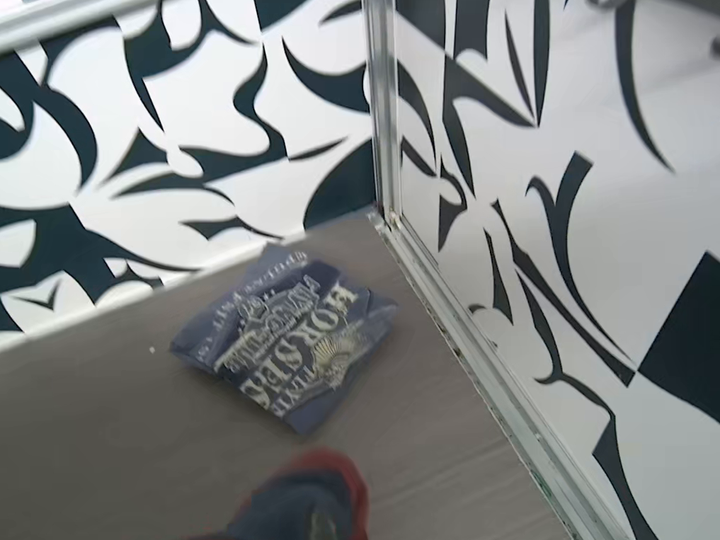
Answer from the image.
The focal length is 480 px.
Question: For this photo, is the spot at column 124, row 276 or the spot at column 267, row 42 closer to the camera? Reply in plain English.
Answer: The spot at column 267, row 42 is nearer.

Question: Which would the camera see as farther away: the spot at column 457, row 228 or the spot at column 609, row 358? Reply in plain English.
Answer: Looks like the spot at column 457, row 228.

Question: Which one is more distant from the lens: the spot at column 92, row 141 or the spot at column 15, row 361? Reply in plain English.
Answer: It's the spot at column 15, row 361.

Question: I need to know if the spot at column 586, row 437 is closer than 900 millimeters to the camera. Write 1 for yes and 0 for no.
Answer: 1

